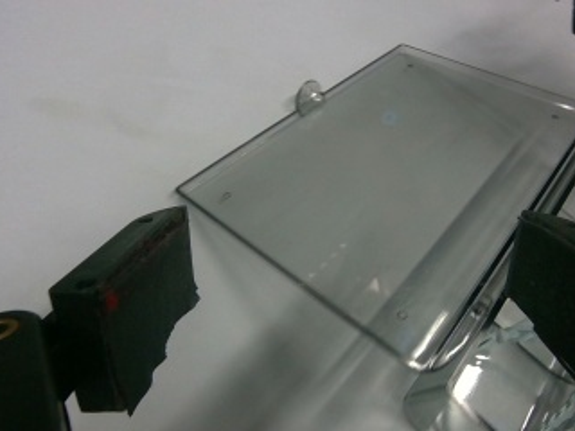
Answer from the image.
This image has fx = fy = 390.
Along the camera's viewing axis, the point at (x=241, y=54) is 0.231 meters out.
Along the camera's viewing axis, the point at (x=94, y=123) is 0.190 meters out.
In the real scene, the point at (x=65, y=160) and the point at (x=99, y=101) are separated by 0.038 meters, point to point.
